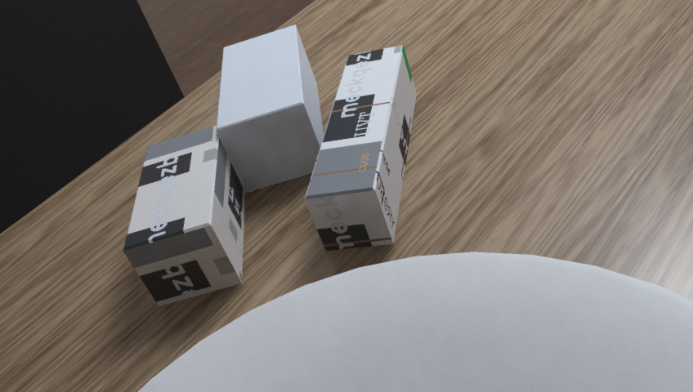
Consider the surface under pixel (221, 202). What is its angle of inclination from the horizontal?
About 90 degrees
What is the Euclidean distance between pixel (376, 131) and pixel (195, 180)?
About 7 cm
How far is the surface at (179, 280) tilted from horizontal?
About 90 degrees
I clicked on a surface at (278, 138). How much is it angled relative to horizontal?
About 90 degrees
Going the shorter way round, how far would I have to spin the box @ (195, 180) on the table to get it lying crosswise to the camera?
About 85 degrees
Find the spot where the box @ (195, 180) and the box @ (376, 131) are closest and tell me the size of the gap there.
About 3 cm
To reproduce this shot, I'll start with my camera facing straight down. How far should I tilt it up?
About 54 degrees
